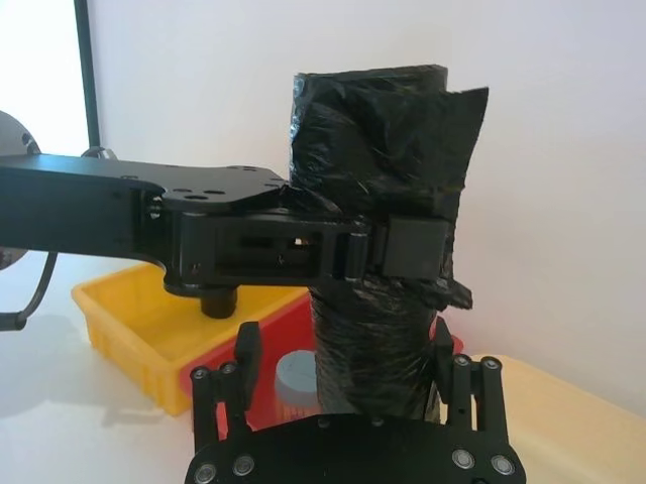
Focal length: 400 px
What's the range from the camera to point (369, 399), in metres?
Maybe 0.144 metres.
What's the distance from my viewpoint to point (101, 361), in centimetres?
42.5 centimetres from the camera.
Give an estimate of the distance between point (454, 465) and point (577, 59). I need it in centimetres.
They're about 34.7 centimetres apart.
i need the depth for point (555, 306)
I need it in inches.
It's roughly 15.1 inches from the lens.
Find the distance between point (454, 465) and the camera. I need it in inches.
Approximately 3.9 inches.
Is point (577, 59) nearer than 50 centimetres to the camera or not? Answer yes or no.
yes
